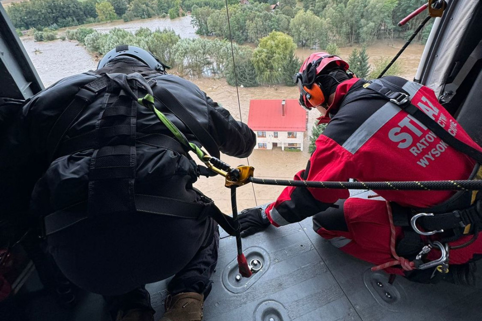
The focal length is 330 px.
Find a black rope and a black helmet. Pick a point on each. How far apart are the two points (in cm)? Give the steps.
Black rope: pixel (236, 218), depth ≈ 116.4 cm
Black helmet: pixel (133, 54), depth ≈ 129.1 cm
Difference across the image ≈ 73.3 cm
Depth difference = 129.1 − 116.4 = 12.7 cm
Distance = √(difference across the image² + depth difference²) = √(73.3² + 12.7²) = 74.4 cm
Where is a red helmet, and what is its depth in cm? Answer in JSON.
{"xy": [311, 76], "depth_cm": 146.5}
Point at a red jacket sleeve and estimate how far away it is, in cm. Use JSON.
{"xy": [313, 198], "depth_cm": 125.9}
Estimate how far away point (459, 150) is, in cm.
109.8
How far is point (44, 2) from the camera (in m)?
1.775
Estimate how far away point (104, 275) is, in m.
0.966
